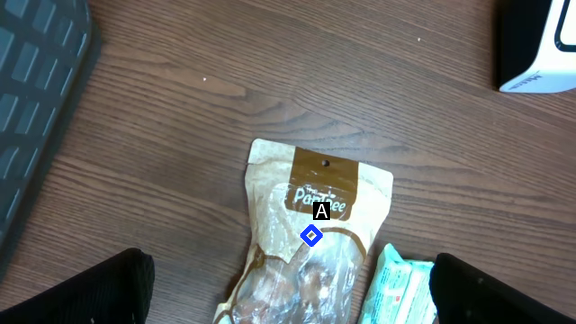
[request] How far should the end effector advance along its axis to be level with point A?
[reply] 15.1 centimeters
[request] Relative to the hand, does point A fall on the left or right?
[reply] Right
